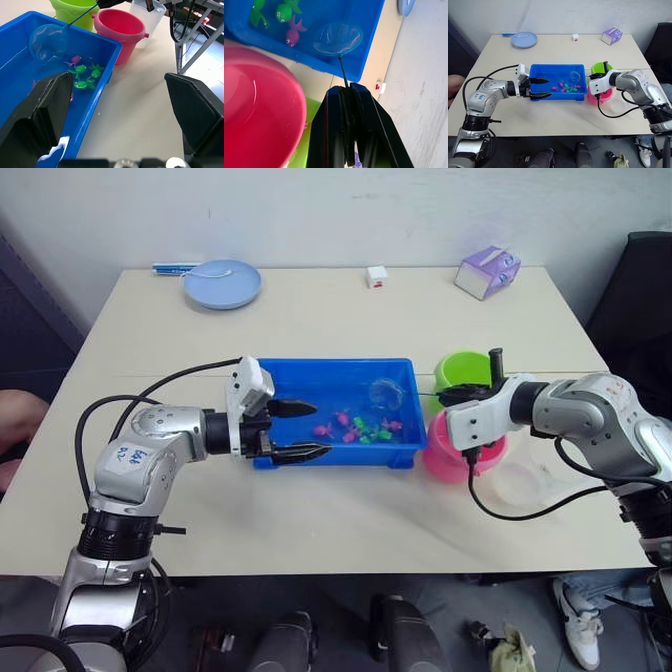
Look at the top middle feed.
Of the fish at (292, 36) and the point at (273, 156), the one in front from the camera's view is the point at (273, 156).
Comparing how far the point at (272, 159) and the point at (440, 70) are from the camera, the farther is the point at (440, 70).
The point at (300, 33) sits 19 centimetres from the camera.
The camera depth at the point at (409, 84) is 64 centimetres.
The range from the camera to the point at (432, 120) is 58 centimetres.
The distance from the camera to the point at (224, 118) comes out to 14 centimetres.
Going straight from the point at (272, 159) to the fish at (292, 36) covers 14 centimetres.
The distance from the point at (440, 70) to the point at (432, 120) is 21 centimetres.
